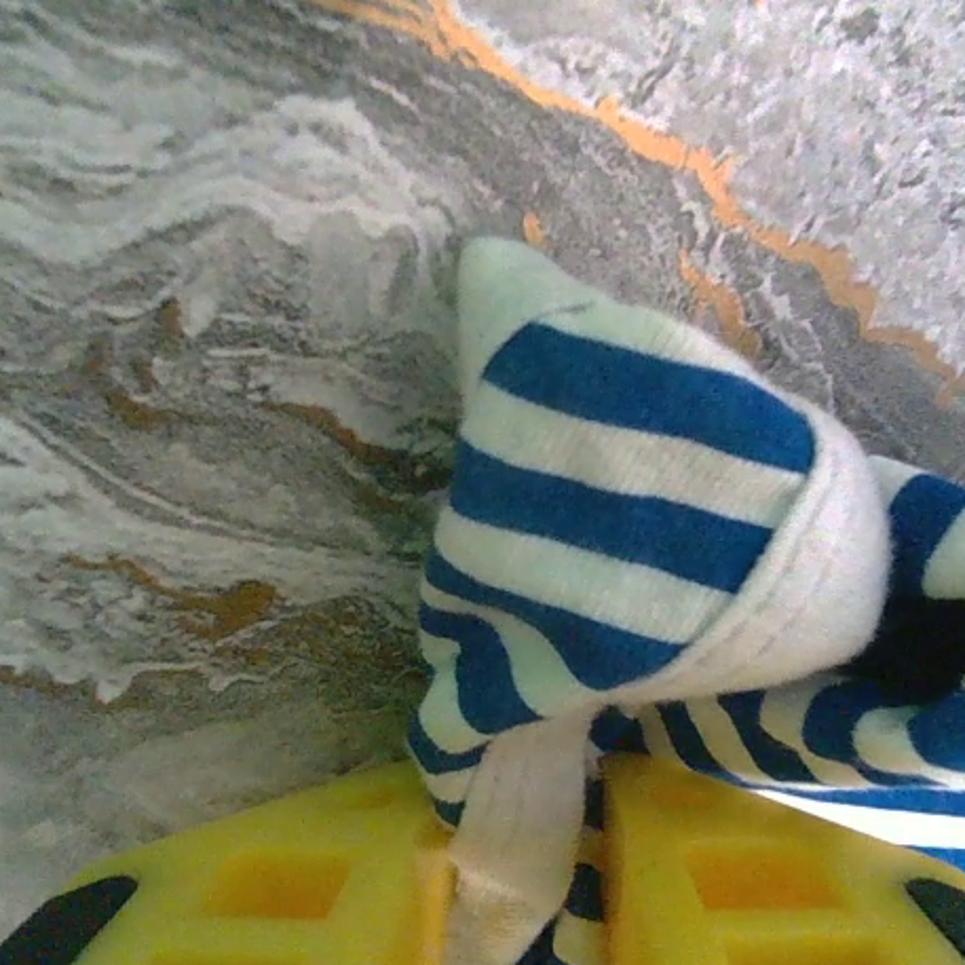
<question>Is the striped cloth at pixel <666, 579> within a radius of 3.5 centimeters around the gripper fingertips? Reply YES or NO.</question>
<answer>NO.</answer>
